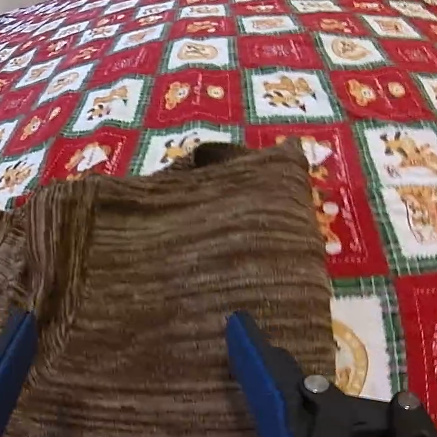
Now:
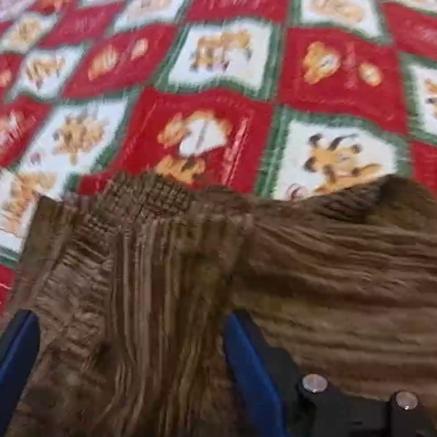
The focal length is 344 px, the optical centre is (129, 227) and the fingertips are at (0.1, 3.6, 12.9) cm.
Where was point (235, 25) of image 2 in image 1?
[119, 84]
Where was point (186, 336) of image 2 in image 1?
[70, 248]
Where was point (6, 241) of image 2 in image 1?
out of view
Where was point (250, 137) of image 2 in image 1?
[123, 152]
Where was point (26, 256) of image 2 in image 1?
out of view
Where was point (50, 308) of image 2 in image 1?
out of view
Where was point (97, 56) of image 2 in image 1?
[27, 124]
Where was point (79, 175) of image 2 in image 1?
[14, 197]
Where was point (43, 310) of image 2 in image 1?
out of view
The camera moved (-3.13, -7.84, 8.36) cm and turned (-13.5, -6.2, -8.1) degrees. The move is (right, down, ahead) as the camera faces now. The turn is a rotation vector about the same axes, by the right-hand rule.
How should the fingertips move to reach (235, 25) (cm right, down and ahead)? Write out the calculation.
Match in image 1: (119, 84)
Lens distortion: too large to triangulate
Estimated depth: about 24.1 cm
Right of the camera: about 8.9 cm
Down from the camera: about -16.9 cm
Offset = (right, down, depth) - fingertips = (8.9, -16.9, 24.1) - (0.1, 3.6, 12.9) = (8.8, -20.5, 11.2) cm
Between the fingers? no
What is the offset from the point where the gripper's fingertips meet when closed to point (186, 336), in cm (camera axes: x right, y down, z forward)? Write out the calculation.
Match in image 1: (70, 248)
Lens distortion: small
With the camera's turn undone = (70, 248) rotated by (13.5, 6.2, 8.1) degrees = (111, 161)
Disparity in y = 161 - 336 = -175 px
Pixels from centre = 161 - 227 = -66 px
Depth = (focal length * move down - pixels from centre * move ahead) / disparity = (344 * (-7.84) - (-66) * 8.36) / (-175) = (-2696.96 - (-551.76)) / (-175) = -2145.2 / (-175) = 12.3 cm
Right of the camera: about 2.2 cm
Down from the camera: about 4.1 cm
Offset = (right, down, depth) - fingertips = (2.2, 4.1, 12.3) - (0.1, 3.6, 12.9) = (2.1, 0.5, -0.6) cm
Between the fingers? maybe
